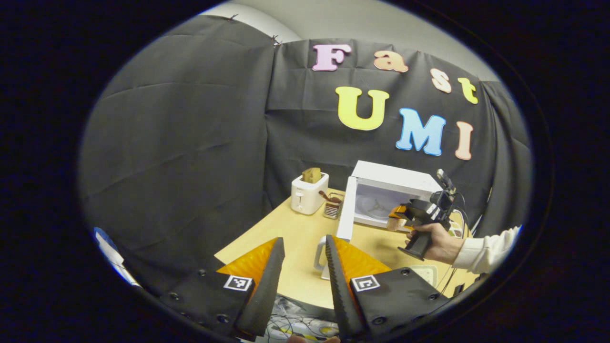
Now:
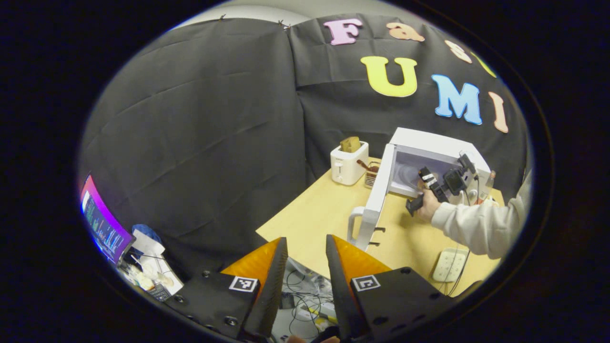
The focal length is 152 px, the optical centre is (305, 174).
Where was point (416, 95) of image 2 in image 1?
[380, 129]
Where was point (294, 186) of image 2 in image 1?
[248, 212]
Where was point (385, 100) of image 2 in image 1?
[349, 133]
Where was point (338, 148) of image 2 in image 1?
[299, 178]
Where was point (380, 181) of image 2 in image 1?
[347, 210]
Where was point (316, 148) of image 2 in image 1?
[274, 176]
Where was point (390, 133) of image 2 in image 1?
[350, 165]
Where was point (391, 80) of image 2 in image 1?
[359, 113]
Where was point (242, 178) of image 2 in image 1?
[198, 198]
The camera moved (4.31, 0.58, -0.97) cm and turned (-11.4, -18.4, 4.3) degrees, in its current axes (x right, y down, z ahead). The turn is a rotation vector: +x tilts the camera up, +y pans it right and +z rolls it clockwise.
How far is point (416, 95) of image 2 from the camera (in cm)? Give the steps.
Same point in image 1: (380, 129)
Lens distortion: too large to triangulate
Depth ≈ 60.6 cm
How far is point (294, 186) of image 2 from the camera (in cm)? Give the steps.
Same point in image 1: (248, 212)
Lens distortion: too large to triangulate
Depth ≈ 115.2 cm
